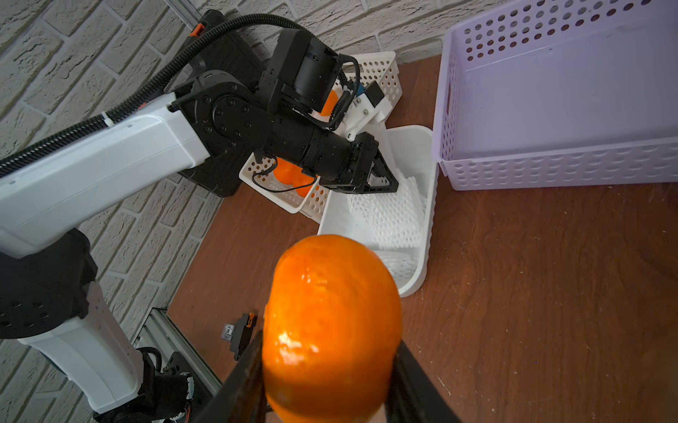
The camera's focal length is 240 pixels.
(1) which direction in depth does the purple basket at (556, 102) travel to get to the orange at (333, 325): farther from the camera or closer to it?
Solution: closer
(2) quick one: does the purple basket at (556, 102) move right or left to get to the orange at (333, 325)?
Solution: left
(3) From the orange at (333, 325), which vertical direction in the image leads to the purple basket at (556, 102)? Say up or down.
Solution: up
